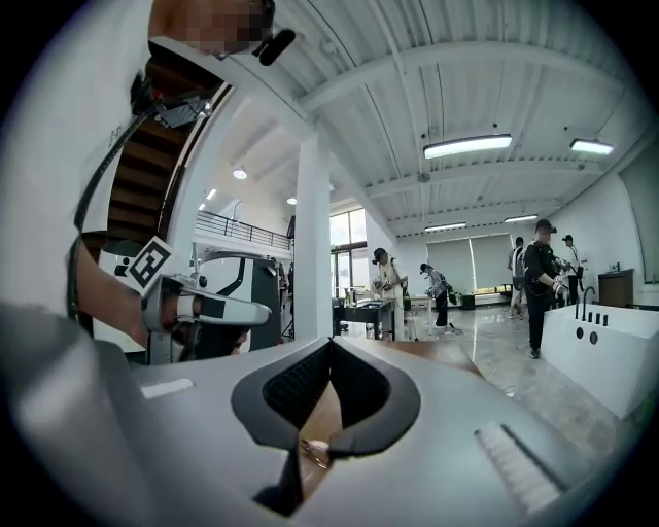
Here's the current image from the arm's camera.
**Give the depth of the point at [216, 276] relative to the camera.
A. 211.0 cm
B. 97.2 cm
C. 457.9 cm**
B

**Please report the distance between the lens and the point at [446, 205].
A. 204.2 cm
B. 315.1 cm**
B

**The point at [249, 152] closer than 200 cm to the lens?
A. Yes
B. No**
B

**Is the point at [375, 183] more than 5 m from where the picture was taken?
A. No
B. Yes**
A

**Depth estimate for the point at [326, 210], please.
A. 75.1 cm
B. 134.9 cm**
B

